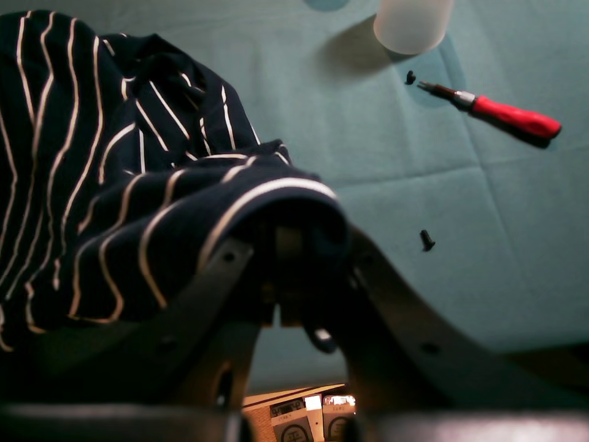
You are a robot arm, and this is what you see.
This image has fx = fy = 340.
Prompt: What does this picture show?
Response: It shows a dark gripper by striped dark fabric on a blue-green covered surface, with a red-handled tool, a translucent container and small black pieces nearby.

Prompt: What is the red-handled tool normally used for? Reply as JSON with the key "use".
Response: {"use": "turning screws"}

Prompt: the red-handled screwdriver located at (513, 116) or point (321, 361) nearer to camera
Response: Pretty sure it's point (321, 361).

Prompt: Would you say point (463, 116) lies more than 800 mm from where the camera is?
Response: no

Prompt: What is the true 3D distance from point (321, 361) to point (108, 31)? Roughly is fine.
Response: I get 460 mm.

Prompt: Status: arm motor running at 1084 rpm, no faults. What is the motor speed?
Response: The motor speed is 1084 rpm.

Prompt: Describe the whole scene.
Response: A dark gripper reaches over a surface covered with a blue-green cloth, with dark fabric with pale stripes bunched up on the left. A translucent white container and a red-handled tool lie towards the top right, with a couple of small black pieces nearby. Below the edge of the surface, part of a lit area with some boxy items can be seen.

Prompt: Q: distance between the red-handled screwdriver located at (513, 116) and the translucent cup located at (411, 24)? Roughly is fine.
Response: Roughly 145 mm in a straight line.

